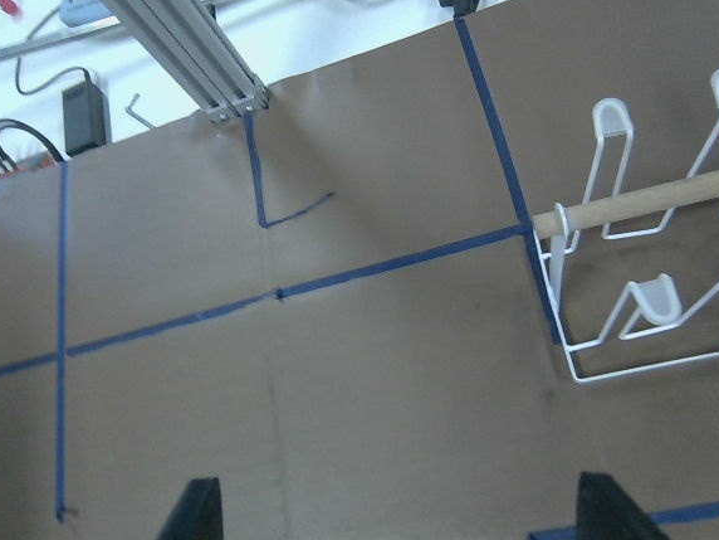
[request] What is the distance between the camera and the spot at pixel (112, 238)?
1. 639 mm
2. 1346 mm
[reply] 1. 639 mm
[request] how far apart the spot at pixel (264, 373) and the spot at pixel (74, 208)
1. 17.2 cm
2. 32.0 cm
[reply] 2. 32.0 cm
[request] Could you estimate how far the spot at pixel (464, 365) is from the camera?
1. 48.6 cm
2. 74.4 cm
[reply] 1. 48.6 cm
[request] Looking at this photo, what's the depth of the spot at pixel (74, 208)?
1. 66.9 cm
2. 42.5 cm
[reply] 1. 66.9 cm
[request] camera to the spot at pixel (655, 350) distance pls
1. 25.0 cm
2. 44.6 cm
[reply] 2. 44.6 cm
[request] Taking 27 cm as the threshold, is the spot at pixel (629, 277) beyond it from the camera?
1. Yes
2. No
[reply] 1. Yes
